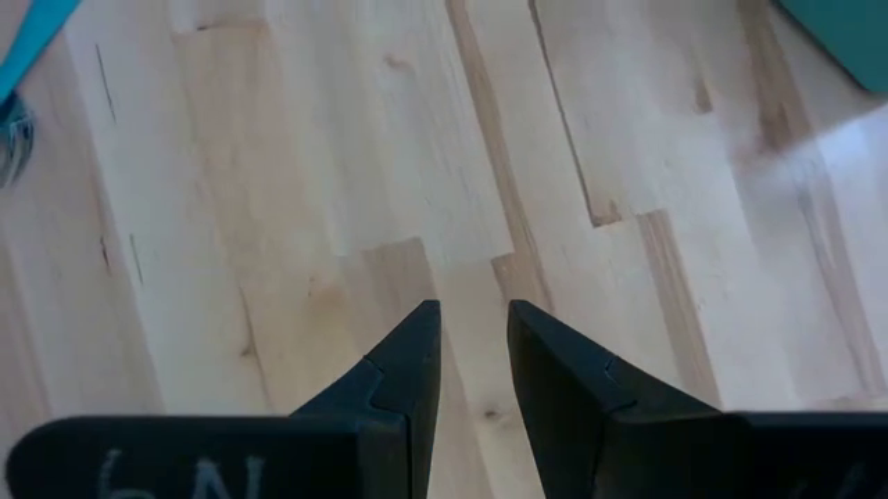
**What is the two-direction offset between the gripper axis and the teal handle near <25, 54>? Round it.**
left by 20 cm and up by 7 cm

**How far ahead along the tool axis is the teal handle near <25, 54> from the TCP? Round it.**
12 cm

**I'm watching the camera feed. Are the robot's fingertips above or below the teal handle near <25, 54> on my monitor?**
below

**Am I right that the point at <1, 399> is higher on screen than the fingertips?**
no

